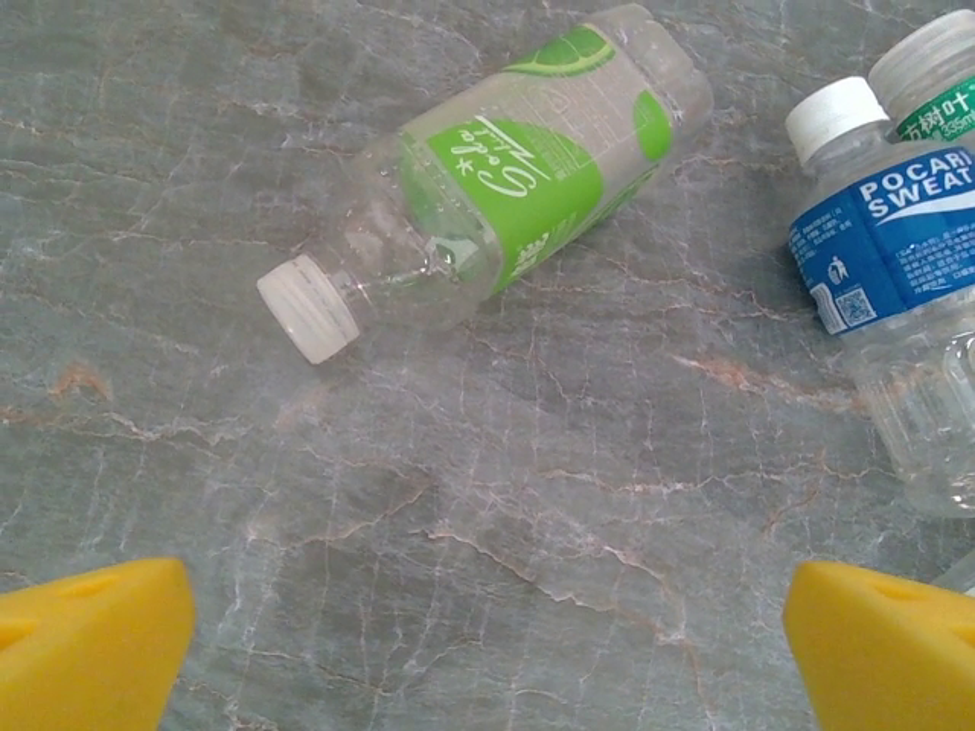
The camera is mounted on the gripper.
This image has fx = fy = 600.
Does the blue-labelled bottle located at (881,236) appear to the right of the jaws? Answer: Yes.
Tell me whether the blue-labelled bottle located at (881,236) is left or right of the white-labelled bottle located at (468,197) in the image. Answer: Right.
